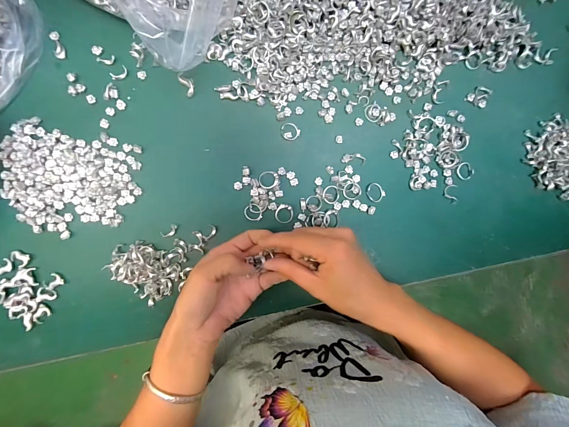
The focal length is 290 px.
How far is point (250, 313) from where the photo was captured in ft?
1.142

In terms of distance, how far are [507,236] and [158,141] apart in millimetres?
447

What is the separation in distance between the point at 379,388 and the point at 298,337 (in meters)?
0.124

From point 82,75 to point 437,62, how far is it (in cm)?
41.4

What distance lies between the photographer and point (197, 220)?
33.7cm

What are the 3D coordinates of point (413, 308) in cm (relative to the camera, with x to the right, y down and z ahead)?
(12.4, 9.1, 27.6)

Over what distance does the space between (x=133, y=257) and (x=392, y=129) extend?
0.335 metres

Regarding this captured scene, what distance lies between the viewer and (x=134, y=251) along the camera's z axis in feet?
1.037

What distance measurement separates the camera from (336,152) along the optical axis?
0.345 metres

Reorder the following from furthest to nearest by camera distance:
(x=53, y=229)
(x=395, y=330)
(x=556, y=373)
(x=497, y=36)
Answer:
(x=556, y=373), (x=497, y=36), (x=53, y=229), (x=395, y=330)

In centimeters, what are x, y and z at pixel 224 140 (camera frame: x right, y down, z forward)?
(-7.1, -8.5, 33.6)

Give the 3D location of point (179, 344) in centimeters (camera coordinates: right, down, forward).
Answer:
(-9.6, 12.0, 26.4)

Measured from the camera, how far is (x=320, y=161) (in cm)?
34.4

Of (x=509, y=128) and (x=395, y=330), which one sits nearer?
(x=395, y=330)

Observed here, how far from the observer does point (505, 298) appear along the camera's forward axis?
1177mm

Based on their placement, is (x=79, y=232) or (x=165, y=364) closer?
(x=165, y=364)

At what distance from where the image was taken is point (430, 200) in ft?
1.169

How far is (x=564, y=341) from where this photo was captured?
1.201m

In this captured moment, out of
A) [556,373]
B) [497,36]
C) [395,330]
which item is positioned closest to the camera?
[395,330]

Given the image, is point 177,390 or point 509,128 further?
point 509,128

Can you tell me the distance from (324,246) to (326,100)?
194mm

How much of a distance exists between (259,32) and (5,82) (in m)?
0.274

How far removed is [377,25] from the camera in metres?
0.334
